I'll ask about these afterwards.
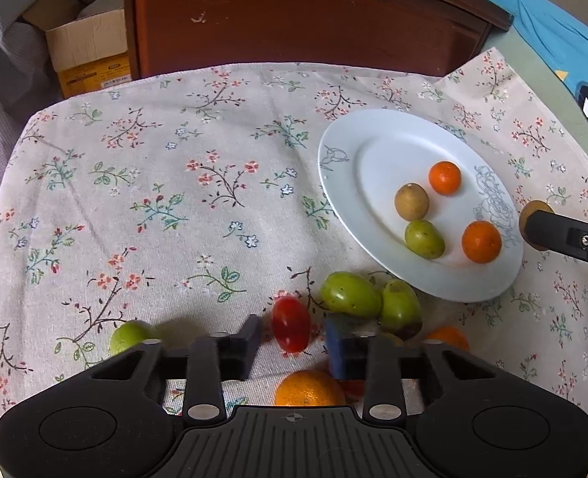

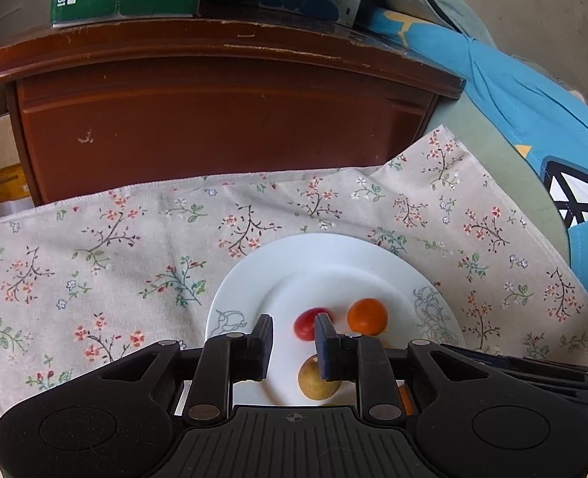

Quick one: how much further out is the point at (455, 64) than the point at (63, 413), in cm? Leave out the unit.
26.1
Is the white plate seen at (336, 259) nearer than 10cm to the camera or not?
nope
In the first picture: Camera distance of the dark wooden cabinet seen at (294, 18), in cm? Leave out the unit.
26.2
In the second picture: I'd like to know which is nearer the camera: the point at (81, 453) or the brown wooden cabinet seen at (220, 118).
point at (81, 453)
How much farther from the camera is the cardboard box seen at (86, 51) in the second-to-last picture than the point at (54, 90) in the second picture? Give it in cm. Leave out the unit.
13.1
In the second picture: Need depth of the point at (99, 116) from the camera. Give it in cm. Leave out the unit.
20.1
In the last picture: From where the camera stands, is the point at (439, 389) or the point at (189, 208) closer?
point at (439, 389)
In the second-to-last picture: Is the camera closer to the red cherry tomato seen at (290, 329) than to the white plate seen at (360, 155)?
yep
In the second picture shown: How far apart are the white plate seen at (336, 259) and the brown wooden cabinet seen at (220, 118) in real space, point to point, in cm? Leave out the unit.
16.0
